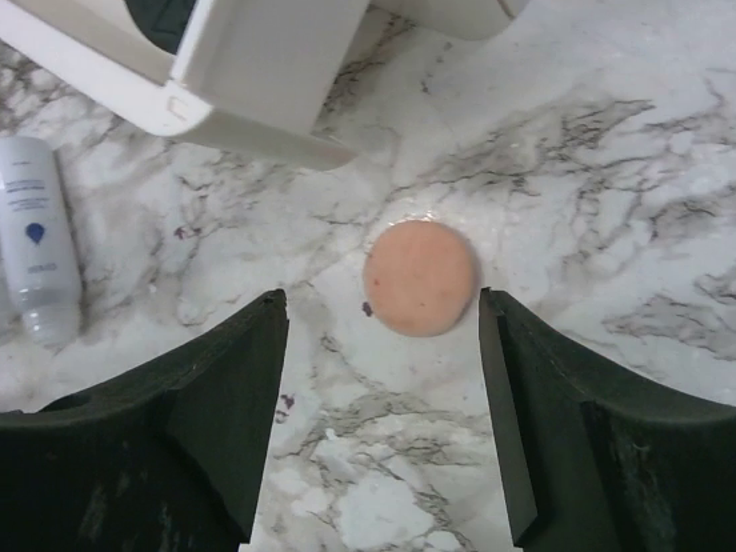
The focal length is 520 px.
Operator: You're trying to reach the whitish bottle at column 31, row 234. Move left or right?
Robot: It's left for the whitish bottle at column 31, row 234.
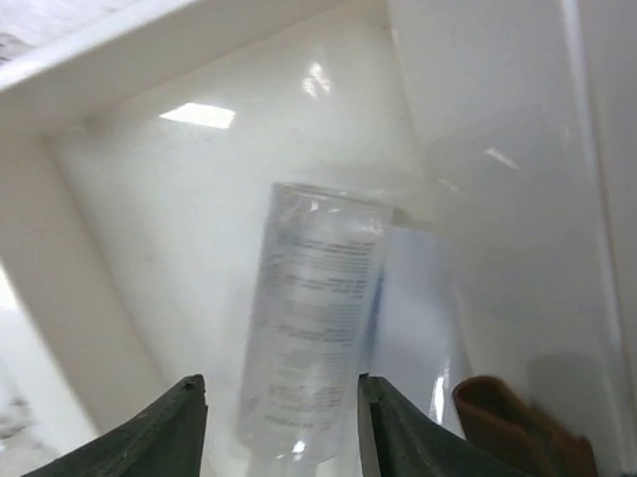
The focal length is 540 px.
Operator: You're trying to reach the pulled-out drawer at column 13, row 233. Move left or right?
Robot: It's left for the pulled-out drawer at column 13, row 233.
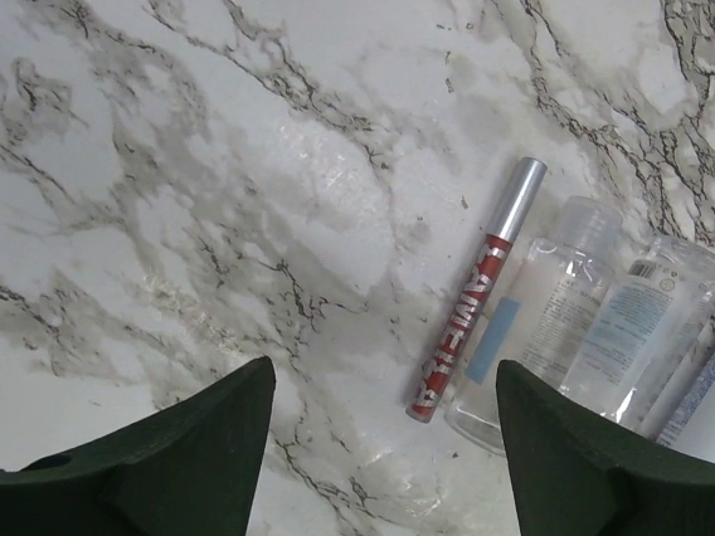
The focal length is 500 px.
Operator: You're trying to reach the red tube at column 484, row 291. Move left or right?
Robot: It's right for the red tube at column 484, row 291.
